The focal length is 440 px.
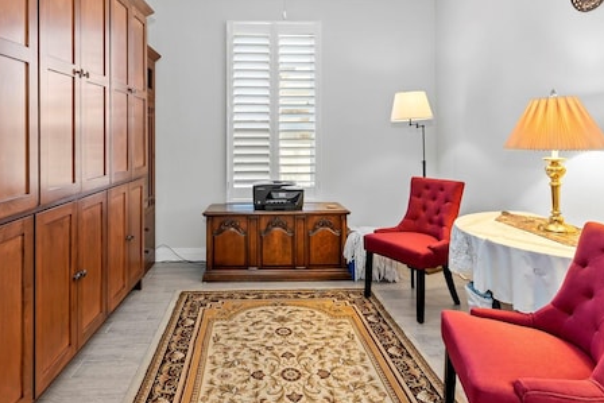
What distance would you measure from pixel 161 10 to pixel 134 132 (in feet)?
5.73

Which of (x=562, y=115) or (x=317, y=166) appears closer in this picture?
(x=562, y=115)

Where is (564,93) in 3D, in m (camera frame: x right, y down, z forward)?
(1.58, -0.66, 2.79)

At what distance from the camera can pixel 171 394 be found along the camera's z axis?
2.14 metres

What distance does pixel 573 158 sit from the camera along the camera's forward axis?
2.71 metres

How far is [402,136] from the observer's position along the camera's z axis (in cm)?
466

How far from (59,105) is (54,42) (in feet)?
0.97

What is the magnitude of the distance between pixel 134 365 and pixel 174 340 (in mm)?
351

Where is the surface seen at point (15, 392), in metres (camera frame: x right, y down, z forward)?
(-1.18, 0.79, 1.76)

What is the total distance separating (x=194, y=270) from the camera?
4206mm

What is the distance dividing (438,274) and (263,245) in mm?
1658

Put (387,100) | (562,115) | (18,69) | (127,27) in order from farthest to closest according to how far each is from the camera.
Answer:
(387,100), (127,27), (562,115), (18,69)

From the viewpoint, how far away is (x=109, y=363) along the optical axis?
2411 mm

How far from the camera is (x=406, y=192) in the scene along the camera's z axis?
4.72 metres

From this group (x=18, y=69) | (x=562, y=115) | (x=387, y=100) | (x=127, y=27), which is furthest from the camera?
(x=387, y=100)

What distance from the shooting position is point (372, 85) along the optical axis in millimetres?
4574

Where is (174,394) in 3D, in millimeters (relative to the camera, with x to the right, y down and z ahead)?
(-622, 930, 2140)

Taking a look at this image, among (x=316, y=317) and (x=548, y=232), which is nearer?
(x=548, y=232)

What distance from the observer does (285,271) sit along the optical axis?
3963mm

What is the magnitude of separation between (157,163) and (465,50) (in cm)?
310

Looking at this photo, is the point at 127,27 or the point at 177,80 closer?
the point at 127,27

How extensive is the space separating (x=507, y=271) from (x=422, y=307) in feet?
3.31

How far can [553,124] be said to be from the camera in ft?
7.48
